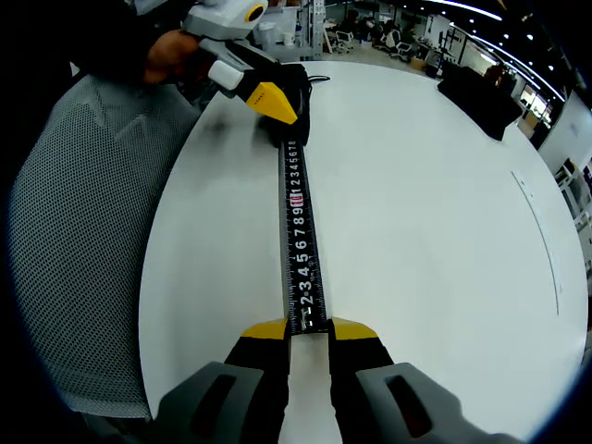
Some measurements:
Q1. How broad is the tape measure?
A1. 0.023 m

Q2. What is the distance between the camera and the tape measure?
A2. 0.128 m

